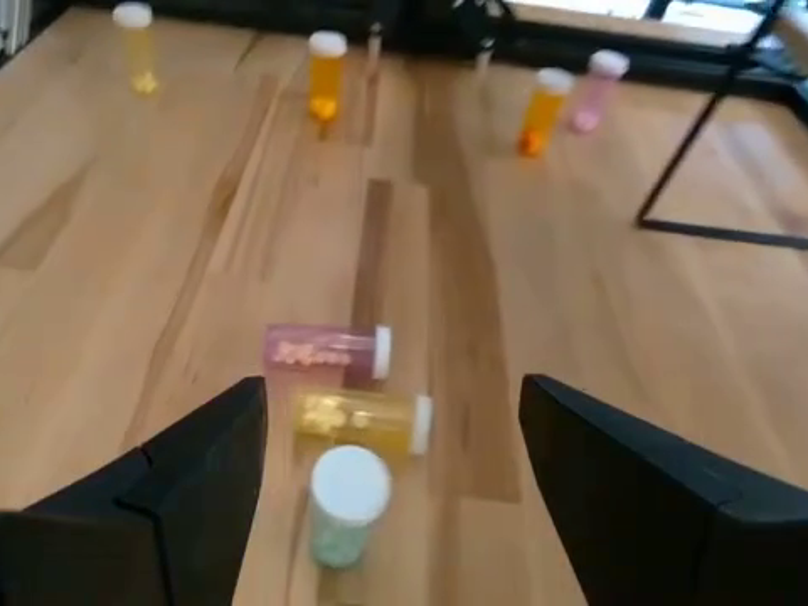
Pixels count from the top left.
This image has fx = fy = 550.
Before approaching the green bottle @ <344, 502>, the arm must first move one centimetre left and seven centimetres down.
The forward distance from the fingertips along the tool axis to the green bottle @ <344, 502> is five centimetres.
